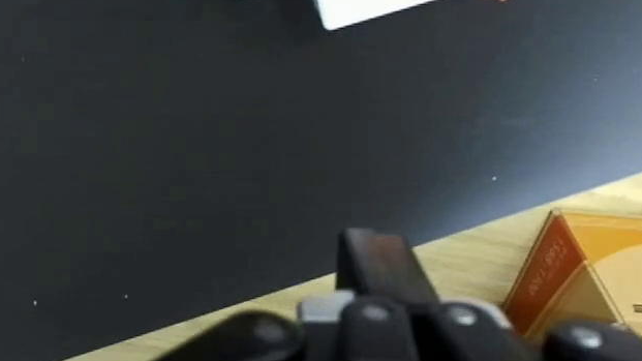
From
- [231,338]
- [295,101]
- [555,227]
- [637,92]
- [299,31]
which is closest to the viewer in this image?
[231,338]

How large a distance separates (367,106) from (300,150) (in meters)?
0.041

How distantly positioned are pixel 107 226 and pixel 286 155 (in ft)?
0.345

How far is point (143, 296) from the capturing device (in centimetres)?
43.7

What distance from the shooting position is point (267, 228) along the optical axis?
418 millimetres

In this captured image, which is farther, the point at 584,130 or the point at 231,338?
the point at 584,130

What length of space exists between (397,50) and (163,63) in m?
0.109

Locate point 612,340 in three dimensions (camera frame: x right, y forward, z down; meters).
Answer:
(0.045, 0.125, 0.025)

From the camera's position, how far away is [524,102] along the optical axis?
0.392 metres

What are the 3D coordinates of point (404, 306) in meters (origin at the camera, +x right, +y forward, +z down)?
(0.014, 0.135, 0.022)

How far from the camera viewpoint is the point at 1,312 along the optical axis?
0.429 m

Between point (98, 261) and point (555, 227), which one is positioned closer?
point (98, 261)

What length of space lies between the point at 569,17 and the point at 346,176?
129 millimetres

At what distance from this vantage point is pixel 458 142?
401 millimetres

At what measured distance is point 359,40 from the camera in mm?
355

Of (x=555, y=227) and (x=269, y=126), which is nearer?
(x=269, y=126)

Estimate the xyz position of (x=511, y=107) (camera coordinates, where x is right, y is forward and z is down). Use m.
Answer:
(0.094, 0.393, -0.036)

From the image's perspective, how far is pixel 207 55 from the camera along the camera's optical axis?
0.346 m

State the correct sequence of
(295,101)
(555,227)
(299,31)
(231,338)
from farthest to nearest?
(555,227) > (295,101) > (299,31) > (231,338)

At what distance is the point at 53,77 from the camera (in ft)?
1.115

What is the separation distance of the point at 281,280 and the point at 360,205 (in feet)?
0.226

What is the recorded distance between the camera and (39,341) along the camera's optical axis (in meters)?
0.449

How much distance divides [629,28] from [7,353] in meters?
0.389
